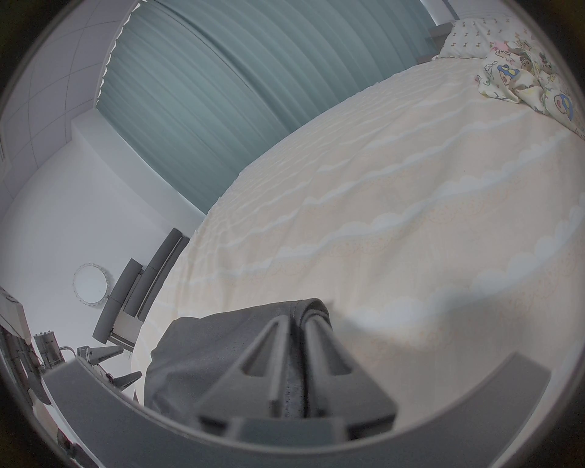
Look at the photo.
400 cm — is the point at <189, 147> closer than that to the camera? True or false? true
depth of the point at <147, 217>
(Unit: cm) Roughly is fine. 166
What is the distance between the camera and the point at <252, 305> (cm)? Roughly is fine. 16
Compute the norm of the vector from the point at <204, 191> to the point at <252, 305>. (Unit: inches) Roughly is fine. 85
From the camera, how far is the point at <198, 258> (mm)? 410
